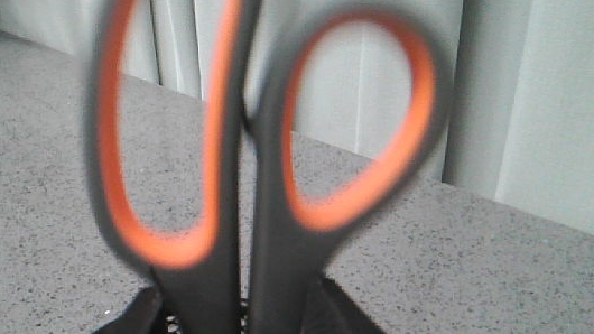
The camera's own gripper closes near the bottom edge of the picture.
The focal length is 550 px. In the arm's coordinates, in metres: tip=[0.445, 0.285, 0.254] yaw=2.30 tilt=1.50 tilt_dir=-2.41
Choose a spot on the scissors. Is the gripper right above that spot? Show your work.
Scissors: at (298, 230)
Going straight down, the gripper lands at: (242, 322)
Gap right in the image ≈ 0.012 m
Gap up in the image ≈ -0.001 m
Image right, in the arm's axes = (cos(yaw), sin(yaw)) = (cos(2.30), sin(2.30)) = (-0.666, 0.746)
Image up, in the arm's axes = (-sin(yaw), cos(yaw)) = (-0.746, -0.666)
Move = gap right × image right + gap up × image up = 0.012 × (-0.666, 0.746) + (-0.001) × (-0.746, -0.666) = (-0.007, 0.010) m
Goal = tip + move = (0.445, 0.285) + (-0.007, 0.010) = (0.438, 0.295) m
Distance to move = √((-0.007)² + 0.010²) = 0.012 m
Lined up (within 0.02 m)? 0.012 < 0.02, so yes
